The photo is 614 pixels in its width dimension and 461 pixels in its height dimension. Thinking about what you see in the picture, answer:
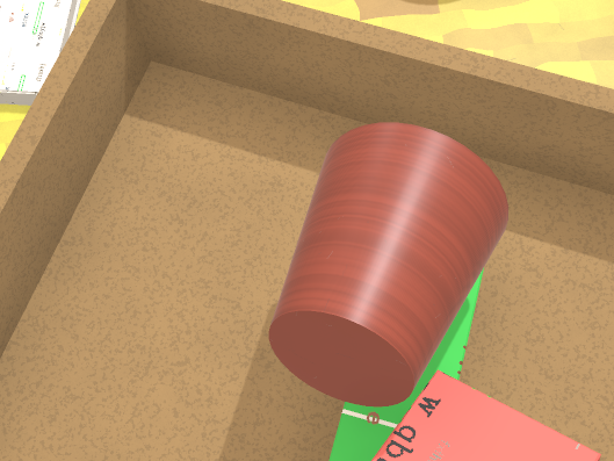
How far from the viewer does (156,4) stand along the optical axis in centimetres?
47.4

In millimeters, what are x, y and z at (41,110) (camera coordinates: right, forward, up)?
(-130, 432, 59)

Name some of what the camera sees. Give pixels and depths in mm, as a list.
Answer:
- cup [384, 260]: 337 mm

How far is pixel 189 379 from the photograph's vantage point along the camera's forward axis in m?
0.449

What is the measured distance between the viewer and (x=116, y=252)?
1.570 feet

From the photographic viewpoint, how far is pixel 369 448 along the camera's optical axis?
1.306ft

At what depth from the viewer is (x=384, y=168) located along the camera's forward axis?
1.181 ft

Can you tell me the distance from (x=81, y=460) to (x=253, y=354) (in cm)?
9.9

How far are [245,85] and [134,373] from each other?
178mm

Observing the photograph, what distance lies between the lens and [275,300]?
46.6cm

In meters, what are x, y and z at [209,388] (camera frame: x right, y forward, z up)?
(-0.049, 0.447, -0.080)

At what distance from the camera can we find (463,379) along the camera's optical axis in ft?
1.466

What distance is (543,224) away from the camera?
18.92 inches

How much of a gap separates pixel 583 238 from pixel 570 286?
2.8 cm
